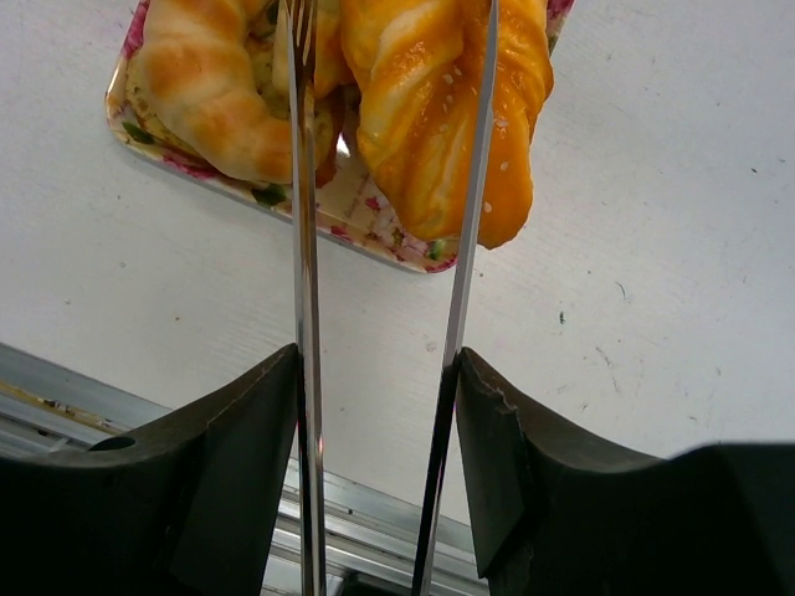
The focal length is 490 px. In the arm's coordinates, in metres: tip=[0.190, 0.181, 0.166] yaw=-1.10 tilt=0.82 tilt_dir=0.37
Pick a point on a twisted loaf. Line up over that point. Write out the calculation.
Twisted loaf: at (454, 112)
Going straight down, the gripper lands at: (360, 315)
Offset right in the image ≈ 0.031 m
Offset up in the image ≈ 0.087 m
Image right, in the arm's axes = (cos(yaw), sin(yaw)) = (cos(-1.10), sin(-1.10)) = (0.454, -0.891)
Image up, in the arm's axes = (-sin(yaw), cos(yaw)) = (0.891, 0.454)
Move = offset right * image right + offset up * image up = 0.031 * (0.454, -0.891) + 0.087 * (0.891, 0.454) = (0.092, 0.012) m
Goal = tip + move = (0.190, 0.181) + (0.092, 0.012) = (0.282, 0.193) m
Distance to move = sqrt(0.092^2 + 0.012^2) = 0.093 m
Lined up to begin with (within 0.02 m)? 0.093 >= 0.02, so no
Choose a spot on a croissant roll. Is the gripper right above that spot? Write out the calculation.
Croissant roll: at (205, 87)
Going straight down, the gripper lands at: (360, 315)
Offset right in the image ≈ -0.071 m
Offset up in the image ≈ 0.108 m
Image right, in the arm's axes = (cos(yaw), sin(yaw)) = (cos(-1.10), sin(-1.10)) = (0.454, -0.891)
Image up, in the arm's axes = (-sin(yaw), cos(yaw)) = (0.891, 0.454)
Move = offset right * image right + offset up * image up = -0.071 * (0.454, -0.891) + 0.108 * (0.891, 0.454) = (0.064, 0.112) m
Goal = tip + move = (0.190, 0.181) + (0.064, 0.112) = (0.254, 0.293) m
Distance to move = sqrt(0.064^2 + 0.112^2) = 0.129 m
Lined up (within 0.02 m)? 0.129 >= 0.02, so no
